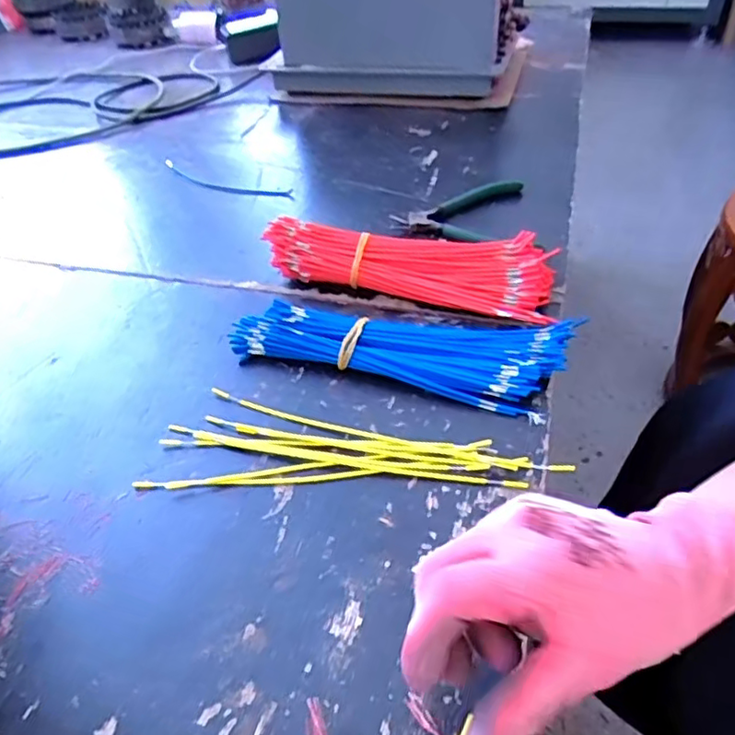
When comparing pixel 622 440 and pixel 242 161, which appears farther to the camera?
pixel 622 440

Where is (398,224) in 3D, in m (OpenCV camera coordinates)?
(0.031, -0.144, 0.619)

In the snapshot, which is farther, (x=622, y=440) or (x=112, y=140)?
(x=622, y=440)

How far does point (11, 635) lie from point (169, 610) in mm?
89

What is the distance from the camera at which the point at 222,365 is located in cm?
49.4

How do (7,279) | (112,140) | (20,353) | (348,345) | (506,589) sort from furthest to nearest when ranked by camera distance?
(112,140) → (7,279) → (20,353) → (348,345) → (506,589)

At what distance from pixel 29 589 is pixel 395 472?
0.232 m

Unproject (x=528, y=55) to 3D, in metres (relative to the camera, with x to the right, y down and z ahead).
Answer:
(0.244, -0.474, 0.935)

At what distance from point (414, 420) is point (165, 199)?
453 millimetres

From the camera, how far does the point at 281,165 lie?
744mm

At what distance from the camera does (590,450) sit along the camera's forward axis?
1.085 m

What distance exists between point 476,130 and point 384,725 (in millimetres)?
689

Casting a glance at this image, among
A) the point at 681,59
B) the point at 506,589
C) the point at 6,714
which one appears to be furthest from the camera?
the point at 681,59

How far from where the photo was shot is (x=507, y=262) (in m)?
0.514

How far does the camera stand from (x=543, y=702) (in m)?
0.236

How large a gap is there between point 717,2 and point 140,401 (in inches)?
101.40

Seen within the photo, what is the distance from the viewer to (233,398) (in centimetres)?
46.5

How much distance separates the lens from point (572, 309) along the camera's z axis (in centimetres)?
121.3

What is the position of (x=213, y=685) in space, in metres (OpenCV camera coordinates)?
(-0.080, 0.164, 0.318)

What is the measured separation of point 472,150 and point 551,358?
0.386m

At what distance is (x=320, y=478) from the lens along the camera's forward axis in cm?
40.7

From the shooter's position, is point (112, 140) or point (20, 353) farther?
point (112, 140)

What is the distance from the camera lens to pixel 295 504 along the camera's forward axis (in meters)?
0.396
